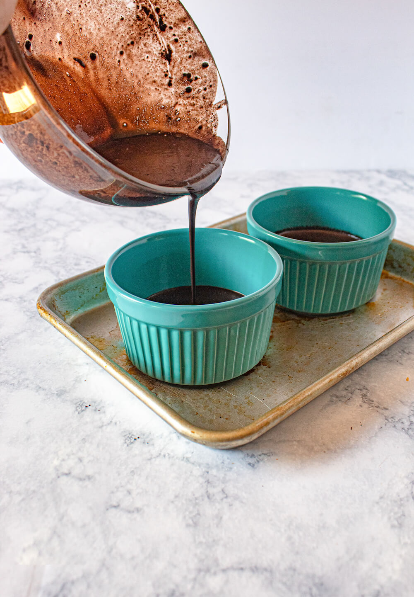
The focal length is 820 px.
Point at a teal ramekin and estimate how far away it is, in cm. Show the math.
Position in the image: (195, 326)
Endpoints: (114, 304), (274, 303)
Size in pixels = √((274 − 114)² + (304 − 303)²) = 160 px
Physical size ≈ 9.4 cm
Depth = focal length × physical size ÷ size in pixels = 820 × 9.4 ÷ 160 = 48.2 cm
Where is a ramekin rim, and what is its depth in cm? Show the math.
Position in the image: (193, 307)
Endpoints: (105, 277), (281, 275)
Size in pixels = √((281 − 105)² + (277 − 275)²) = 176 px
Physical size ≈ 9.9 cm
Depth = focal length × physical size ÷ size in pixels = 820 × 9.9 ÷ 176 = 46.1 cm
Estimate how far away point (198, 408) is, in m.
0.47
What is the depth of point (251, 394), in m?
0.48
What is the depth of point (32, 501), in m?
0.42
